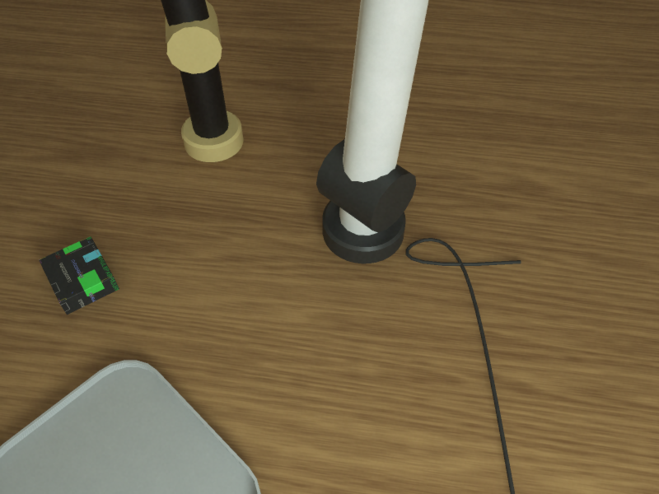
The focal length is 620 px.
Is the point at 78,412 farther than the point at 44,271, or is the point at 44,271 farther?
the point at 44,271

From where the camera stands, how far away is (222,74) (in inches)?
43.39

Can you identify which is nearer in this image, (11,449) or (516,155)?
(11,449)

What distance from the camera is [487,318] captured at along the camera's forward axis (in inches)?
31.15

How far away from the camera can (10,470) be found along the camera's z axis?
26.44 inches

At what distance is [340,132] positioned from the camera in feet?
3.303

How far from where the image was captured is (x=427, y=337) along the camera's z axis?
2.541 feet

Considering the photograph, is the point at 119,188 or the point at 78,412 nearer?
the point at 78,412

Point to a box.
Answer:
(78, 275)

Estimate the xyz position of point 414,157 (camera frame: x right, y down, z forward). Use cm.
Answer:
(13.3, -13.9, 97.1)

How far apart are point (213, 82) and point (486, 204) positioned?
42.8 centimetres

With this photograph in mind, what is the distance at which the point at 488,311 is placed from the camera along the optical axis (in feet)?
2.615

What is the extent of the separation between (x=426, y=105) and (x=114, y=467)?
72.2 centimetres

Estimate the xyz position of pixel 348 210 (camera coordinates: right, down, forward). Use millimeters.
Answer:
(24, -46, 786)

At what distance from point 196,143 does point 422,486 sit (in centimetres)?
57.8

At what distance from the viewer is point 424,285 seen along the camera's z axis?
82.3cm

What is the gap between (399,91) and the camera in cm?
66.6

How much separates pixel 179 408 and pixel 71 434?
4.71 inches
